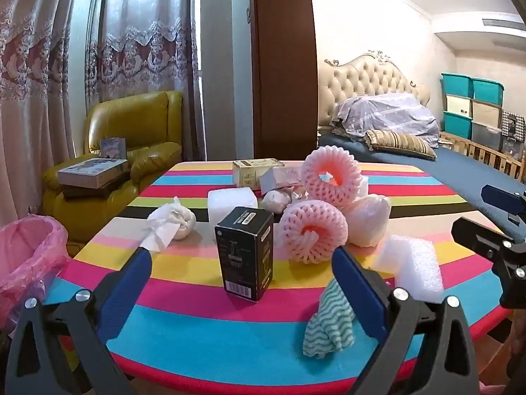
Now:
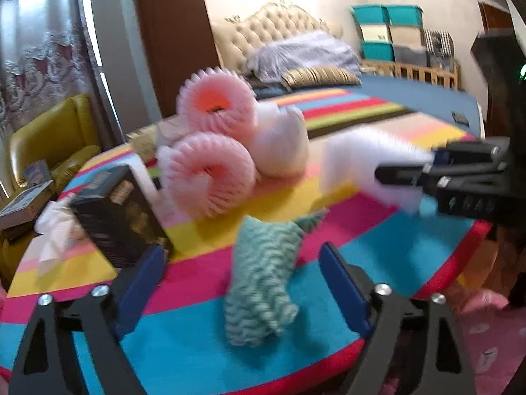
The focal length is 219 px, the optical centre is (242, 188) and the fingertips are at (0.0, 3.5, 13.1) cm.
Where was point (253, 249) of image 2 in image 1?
[341, 296]
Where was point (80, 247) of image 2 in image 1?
[177, 247]
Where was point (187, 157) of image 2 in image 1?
[307, 217]
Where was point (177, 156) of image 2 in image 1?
[299, 213]
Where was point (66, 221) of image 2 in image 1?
[173, 223]
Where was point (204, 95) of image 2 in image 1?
[325, 167]
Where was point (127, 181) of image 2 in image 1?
[269, 226]
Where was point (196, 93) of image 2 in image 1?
[320, 163]
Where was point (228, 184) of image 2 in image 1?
[326, 244]
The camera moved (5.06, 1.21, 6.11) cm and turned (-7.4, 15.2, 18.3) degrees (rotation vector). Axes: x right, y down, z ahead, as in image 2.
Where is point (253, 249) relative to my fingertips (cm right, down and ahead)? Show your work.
Match in image 1: (341, 296)
Lens distortion: too large to triangulate
Estimated depth ≈ 11.0 cm
Right of the camera = (x − centre x) × depth / focal length = (253 − 242) × 11.0 / 219 = 0.6 cm
Down from the camera = (y − centre y) × depth / focal length = (249 − 188) × 11.0 / 219 = 3.1 cm
From the fingertips = (right, down, depth) − fingertips = (0.6, 3.1, 11.0) − (0.0, 3.5, 13.1) = (0.6, -0.4, -2.1) cm
Between the fingers? yes
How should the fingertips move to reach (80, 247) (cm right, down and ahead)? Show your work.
Match in image 1: (177, 247)
Lens distortion: too large to triangulate
Estimated depth ≈ 18.8 cm
Right of the camera ≈ -18.0 cm
Down from the camera ≈ 6.6 cm
From the fingertips = (right, down, depth) − fingertips = (-18.0, 6.6, 18.8) − (0.0, 3.5, 13.1) = (-18.0, 3.1, 5.7) cm
Between the fingers? no
